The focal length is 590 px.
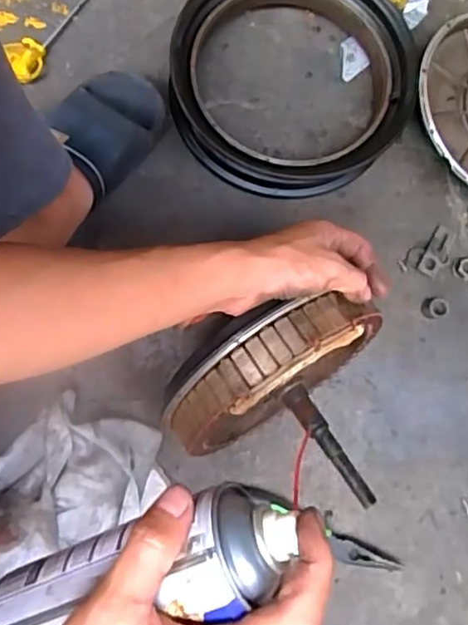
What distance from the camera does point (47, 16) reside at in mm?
645

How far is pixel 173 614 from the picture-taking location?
0.302 meters

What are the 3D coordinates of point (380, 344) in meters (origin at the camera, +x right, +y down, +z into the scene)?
(0.159, 0.030, 0.674)

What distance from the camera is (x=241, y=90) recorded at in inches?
26.15

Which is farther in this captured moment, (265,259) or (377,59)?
(377,59)

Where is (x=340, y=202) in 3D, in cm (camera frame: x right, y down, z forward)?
(12.0, -12.9, 66.6)

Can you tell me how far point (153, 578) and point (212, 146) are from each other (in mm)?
436

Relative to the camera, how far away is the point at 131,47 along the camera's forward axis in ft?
2.150

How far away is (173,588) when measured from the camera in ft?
0.993

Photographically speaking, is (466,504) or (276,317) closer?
(276,317)

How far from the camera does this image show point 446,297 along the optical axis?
67.0cm

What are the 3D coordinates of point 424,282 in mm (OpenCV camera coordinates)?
(209, -39, 672)

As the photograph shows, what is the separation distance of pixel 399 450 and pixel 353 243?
0.888 feet

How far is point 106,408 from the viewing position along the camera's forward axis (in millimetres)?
641

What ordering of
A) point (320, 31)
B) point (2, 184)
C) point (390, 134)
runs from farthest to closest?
point (320, 31) → point (390, 134) → point (2, 184)

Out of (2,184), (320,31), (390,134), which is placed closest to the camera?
(2,184)

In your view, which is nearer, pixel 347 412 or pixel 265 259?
pixel 265 259

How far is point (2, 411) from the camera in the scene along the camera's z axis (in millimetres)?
640

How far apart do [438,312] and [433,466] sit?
0.527ft

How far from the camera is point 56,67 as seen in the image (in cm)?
64.0

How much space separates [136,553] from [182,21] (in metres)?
0.520

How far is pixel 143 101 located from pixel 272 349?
334 millimetres

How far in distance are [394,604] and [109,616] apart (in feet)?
1.516
